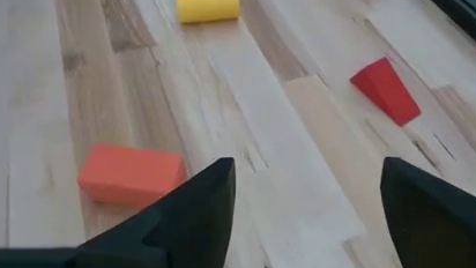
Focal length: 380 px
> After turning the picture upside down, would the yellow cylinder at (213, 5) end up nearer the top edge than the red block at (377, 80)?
no
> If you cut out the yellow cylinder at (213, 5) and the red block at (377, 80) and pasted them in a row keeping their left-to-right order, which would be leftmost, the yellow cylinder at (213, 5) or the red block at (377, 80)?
the yellow cylinder
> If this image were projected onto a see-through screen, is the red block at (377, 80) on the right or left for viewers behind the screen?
left
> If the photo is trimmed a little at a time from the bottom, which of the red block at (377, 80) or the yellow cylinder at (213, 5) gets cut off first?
the red block
